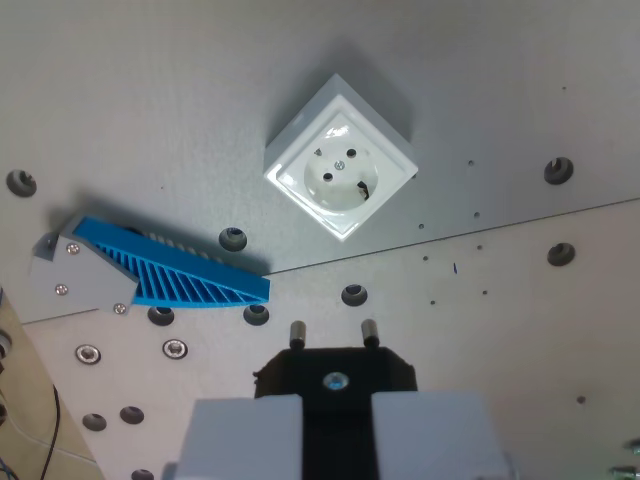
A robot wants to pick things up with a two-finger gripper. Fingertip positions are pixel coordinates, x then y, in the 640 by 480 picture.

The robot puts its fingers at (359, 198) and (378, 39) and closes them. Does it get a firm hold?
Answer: No

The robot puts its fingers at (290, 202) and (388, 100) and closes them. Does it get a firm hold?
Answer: Yes

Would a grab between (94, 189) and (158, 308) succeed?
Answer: Yes

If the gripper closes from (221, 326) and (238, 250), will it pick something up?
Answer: No

